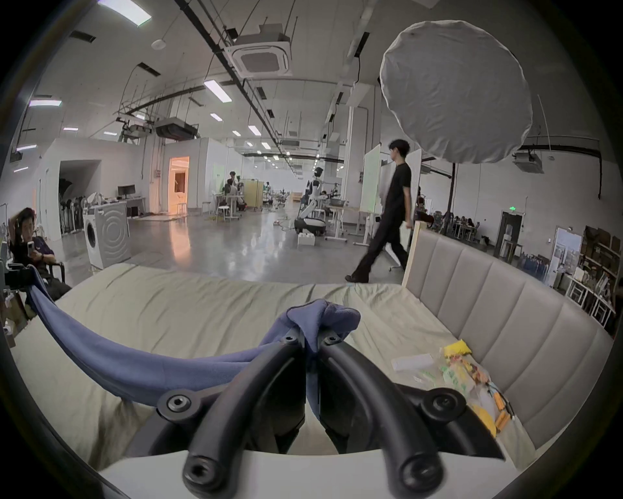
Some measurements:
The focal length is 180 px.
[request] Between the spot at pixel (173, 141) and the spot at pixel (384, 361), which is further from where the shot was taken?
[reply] The spot at pixel (173, 141) is further.
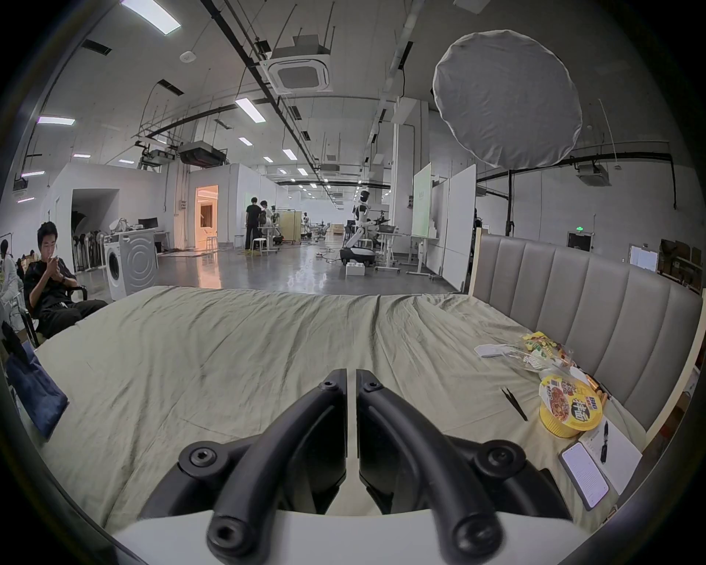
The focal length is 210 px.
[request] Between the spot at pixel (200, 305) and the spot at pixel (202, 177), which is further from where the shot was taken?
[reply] The spot at pixel (202, 177) is further.
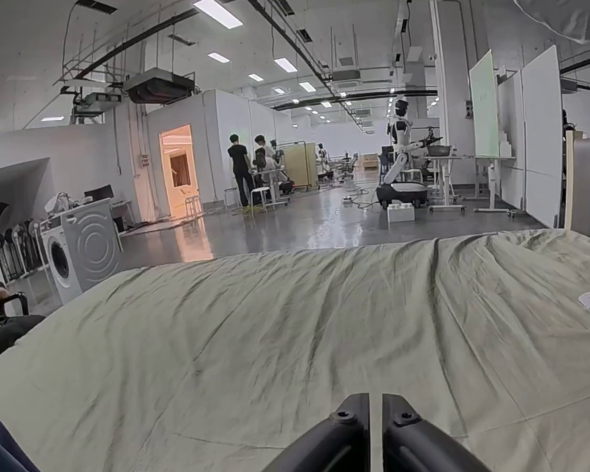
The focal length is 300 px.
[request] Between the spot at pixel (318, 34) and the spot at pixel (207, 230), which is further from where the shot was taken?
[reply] The spot at pixel (318, 34) is further.
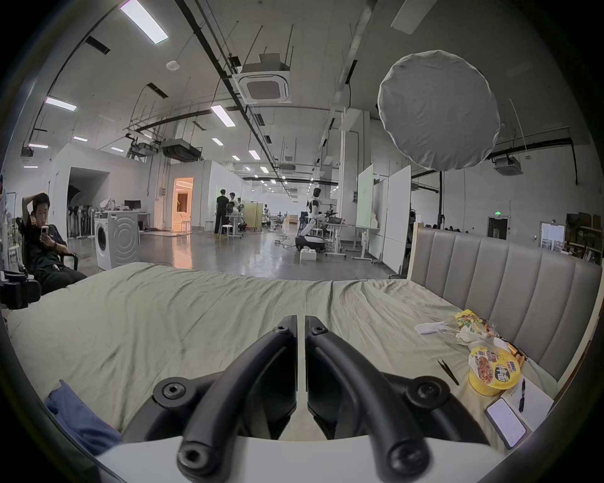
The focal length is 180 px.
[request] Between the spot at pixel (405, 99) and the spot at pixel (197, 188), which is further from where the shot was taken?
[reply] The spot at pixel (197, 188) is further.
